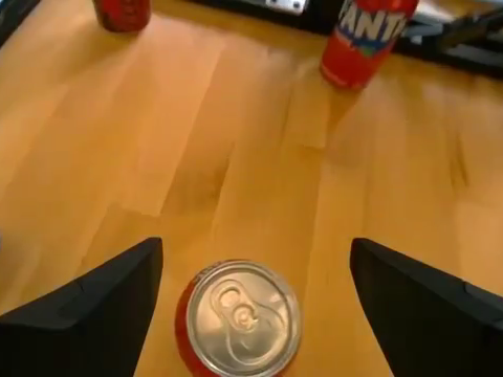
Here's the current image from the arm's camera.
> Does a leftward nudge carry the red can near x=373, y=20 toward the centre or away from the centre of the image? Answer in JSON.
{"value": "toward the centre"}
> If the rule is 'grab the Coke can near x=238, y=313 unless it is closer to the camera than the red can near x=373, y=20', should the Coke can near x=238, y=313 be grabbed? Answer in JSON.
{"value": "no"}
> For a vector drawn from the red can near x=373, y=20 to the Coke can near x=238, y=313 in image coordinates, does its horizontal component point right or left? Answer in JSON.
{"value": "left"}
> Suppose a person claims the red can near x=373, y=20 is closer to the lens than the Coke can near x=238, y=313. Is that person right or wrong? Answer in JSON.
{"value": "wrong"}
